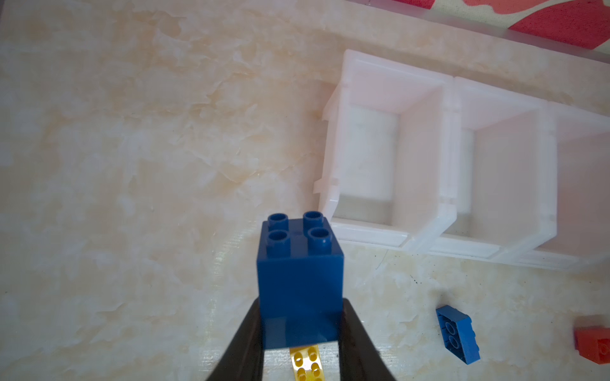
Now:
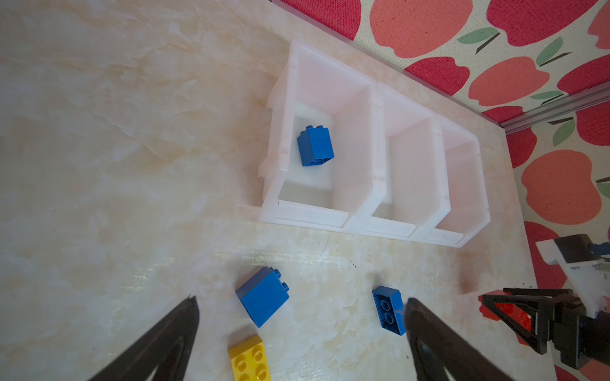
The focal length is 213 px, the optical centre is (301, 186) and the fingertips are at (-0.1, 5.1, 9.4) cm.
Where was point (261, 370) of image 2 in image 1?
[316, 368]
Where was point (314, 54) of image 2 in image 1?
[370, 64]
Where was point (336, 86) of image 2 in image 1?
[398, 90]
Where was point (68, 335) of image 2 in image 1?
[181, 315]
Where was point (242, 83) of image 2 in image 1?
[298, 98]
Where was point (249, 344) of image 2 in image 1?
[306, 344]
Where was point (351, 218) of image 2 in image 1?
[411, 239]
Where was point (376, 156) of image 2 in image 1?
[444, 175]
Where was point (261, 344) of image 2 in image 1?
[315, 346]
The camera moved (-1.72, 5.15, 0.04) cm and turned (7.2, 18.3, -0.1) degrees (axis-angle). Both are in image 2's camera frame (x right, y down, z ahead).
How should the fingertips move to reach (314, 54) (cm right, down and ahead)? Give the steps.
Same point in image 1: (370, 64)
Lens distortion: small
Without the rotation = (370, 64) rotated by (-7.2, -18.3, 0.1) degrees = (298, 102)
Shift in y = 102 - 54 = 48 px
Pixels from centre = 102 - 186 = -84 px
Depth = (focal length * move down - pixels from centre * move ahead) / shift = (213 * 5.15 - (-84) * 0.04) / 48 = (1096.95 - (-3.36)) / 48 = 1100.31 / 48 = 22.9 cm
Right of the camera ~ 1.5 cm
Down from the camera ~ -13.3 cm
From the fingertips = (right, down, depth) - fingertips = (1.5, -13.3, 22.9) - (-0.1, 5.1, 9.4) = (1.6, -18.4, 13.5) cm
Is that point where the fingertips would close? no
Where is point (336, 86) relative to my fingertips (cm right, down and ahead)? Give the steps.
Same point in image 1: (398, 90)
Lens distortion: small
Without the rotation = (398, 90) rotated by (-7.2, -18.3, 0.1) degrees = (322, 127)
Shift in y = 127 - 86 = 41 px
Pixels from centre = 127 - 186 = -59 px
Depth = (focal length * move down - pixels from centre * move ahead) / shift = (213 * 5.15 - (-59) * 0.04) / 41 = (1096.95 - (-2.36)) / 41 = 1099.31 / 41 = 26.8 cm
Right of the camera ~ 4.4 cm
Down from the camera ~ -11.8 cm
From the fingertips = (right, down, depth) - fingertips = (4.4, -11.8, 26.8) - (-0.1, 5.1, 9.4) = (4.5, -16.9, 17.4) cm
Is that point where the fingertips would close? no
